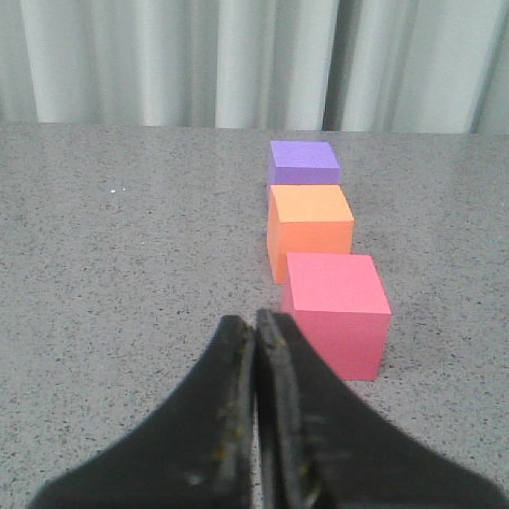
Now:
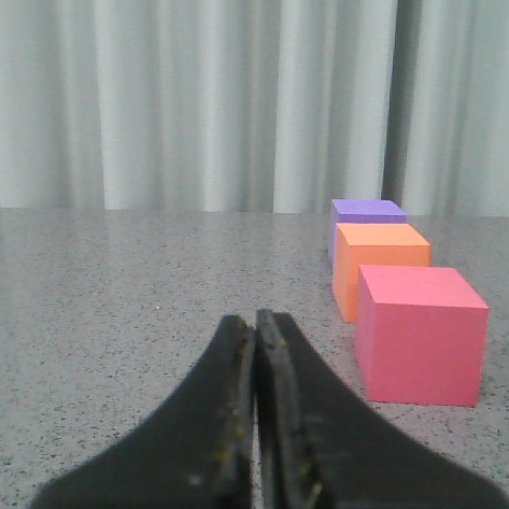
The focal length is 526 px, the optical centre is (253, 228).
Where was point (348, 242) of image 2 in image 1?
[280, 218]
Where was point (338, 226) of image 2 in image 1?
[273, 191]
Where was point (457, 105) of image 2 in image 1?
[406, 16]
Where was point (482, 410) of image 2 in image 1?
[380, 384]
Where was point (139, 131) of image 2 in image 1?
[68, 38]
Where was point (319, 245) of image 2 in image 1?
[258, 178]
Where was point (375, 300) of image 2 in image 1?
[295, 306]
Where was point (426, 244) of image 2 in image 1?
[351, 219]
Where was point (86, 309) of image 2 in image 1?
[29, 273]
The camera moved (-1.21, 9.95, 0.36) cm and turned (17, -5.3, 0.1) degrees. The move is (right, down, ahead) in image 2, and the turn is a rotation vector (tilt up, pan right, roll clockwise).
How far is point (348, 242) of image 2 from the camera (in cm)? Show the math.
Same point in image 1: (280, 218)
Lens distortion: small
Without the rotation = (280, 218) rotated by (-17, 5.3, -0.1) degrees = (332, 379)
Disparity in y = 379 - 242 = 137 px
Pixels from centre = 379 - 228 = 151 px
Depth = (focal length * move down - pixels from centre * move ahead) / disparity = (526 * 9.95 - 151 * 0.36) / 137 = (5233.7 - 54.36) / 137 = 5179.34 / 137 = 37.8 cm
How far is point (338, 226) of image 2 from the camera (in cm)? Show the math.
Same point in image 1: (273, 191)
Lens distortion: small
Without the rotation = (273, 191) rotated by (-17, 5.3, -0.1) degrees = (324, 350)
Disparity in y = 350 - 226 = 124 px
Pixels from centre = 350 - 228 = 122 px
Depth = (focal length * move down - pixels from centre * move ahead) / disparity = (526 * 9.95 - 122 * 0.36) / 124 = (5233.7 - 43.92) / 124 = 5189.78 / 124 = 41.9 cm
